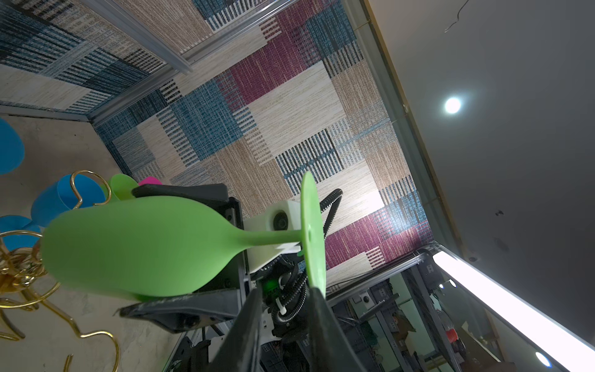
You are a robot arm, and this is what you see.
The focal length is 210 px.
Q1. Estimate the distance between the camera and the spot at <390, 172>. [inches]
A1. 31.1 inches

Q2. Estimate the distance between the camera and the spot at <85, 132>. [inches]
A2. 26.7 inches

Q3. Estimate the distance between the camera and the spot at <476, 133>. [inches]
A3. 73.5 inches

Q4. Estimate the distance between the camera and the spot at <217, 166>. [inches]
A4. 31.3 inches

Q5. Estimate the distance between the camera and the spot at <343, 123>. [inches]
A5. 29.9 inches

